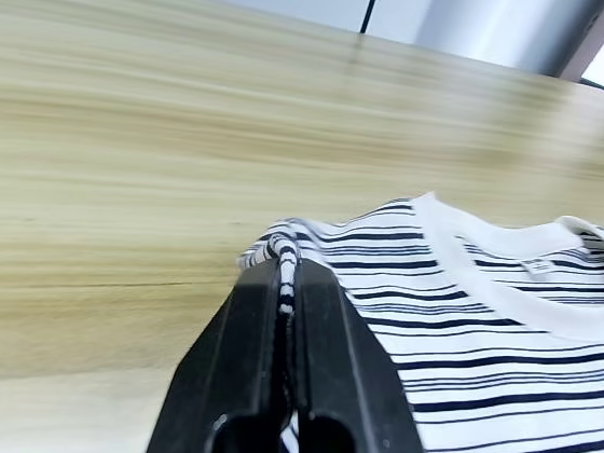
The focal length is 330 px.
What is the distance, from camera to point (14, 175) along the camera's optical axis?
16.9 cm

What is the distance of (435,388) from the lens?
0.116 metres

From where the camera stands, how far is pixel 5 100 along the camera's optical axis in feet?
0.731

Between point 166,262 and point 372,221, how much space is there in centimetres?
10.3

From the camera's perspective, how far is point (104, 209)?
0.539 feet

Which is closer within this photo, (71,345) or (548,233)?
(71,345)

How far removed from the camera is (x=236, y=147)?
245mm

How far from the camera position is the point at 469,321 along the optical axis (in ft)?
0.464

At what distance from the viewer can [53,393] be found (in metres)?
0.096

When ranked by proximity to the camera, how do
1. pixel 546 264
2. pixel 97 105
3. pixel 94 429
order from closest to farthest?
pixel 94 429
pixel 546 264
pixel 97 105

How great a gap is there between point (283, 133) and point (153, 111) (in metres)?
0.101

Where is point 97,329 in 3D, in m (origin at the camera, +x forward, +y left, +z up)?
(0.116, 0.075, -0.038)

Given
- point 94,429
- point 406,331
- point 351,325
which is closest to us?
point 351,325

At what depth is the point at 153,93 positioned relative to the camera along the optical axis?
28.3 centimetres

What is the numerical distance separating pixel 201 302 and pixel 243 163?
12.1cm

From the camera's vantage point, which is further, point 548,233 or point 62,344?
point 548,233

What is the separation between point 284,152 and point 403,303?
156 mm

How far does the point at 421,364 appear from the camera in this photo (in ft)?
0.401

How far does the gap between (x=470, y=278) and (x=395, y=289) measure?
0.042m

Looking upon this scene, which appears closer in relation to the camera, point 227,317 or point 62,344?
point 227,317

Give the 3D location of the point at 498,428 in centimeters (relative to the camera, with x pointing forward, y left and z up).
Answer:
(10.8, -6.8, -6.9)

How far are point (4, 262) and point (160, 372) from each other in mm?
82

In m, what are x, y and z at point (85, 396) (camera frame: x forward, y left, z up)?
(0.098, 0.068, -0.053)
